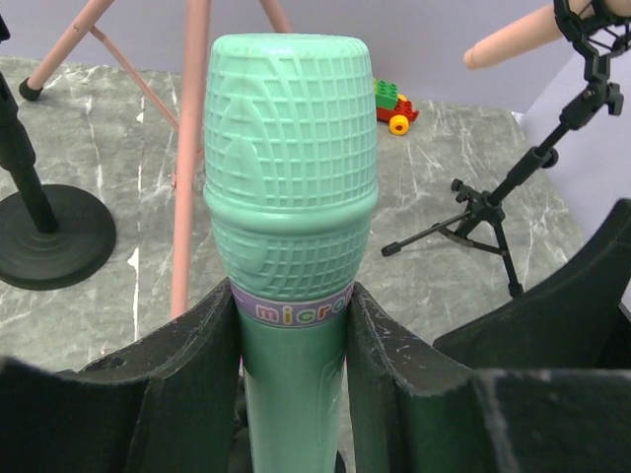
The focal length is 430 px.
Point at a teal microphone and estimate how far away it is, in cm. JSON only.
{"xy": [289, 112], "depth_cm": 8.6}
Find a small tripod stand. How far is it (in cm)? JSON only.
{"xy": [602, 93], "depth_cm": 34.1}
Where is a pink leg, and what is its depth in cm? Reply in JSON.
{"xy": [41, 71], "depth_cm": 43.1}
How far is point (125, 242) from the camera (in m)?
0.417
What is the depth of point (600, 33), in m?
0.352
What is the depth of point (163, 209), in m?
0.449
